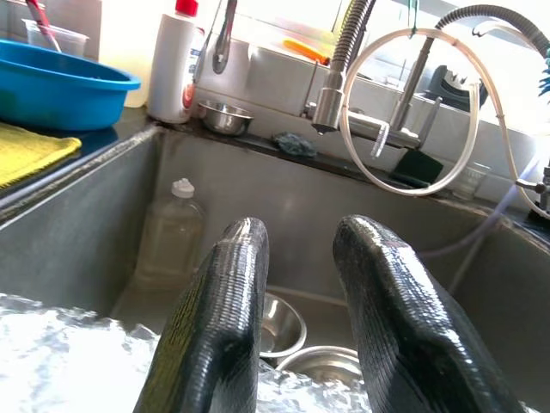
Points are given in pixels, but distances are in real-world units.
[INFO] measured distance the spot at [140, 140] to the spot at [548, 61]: 17.8 in
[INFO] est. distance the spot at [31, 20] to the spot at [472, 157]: 26.7 in
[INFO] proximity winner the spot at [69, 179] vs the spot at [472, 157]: the spot at [69, 179]
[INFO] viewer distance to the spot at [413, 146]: 20.5 in
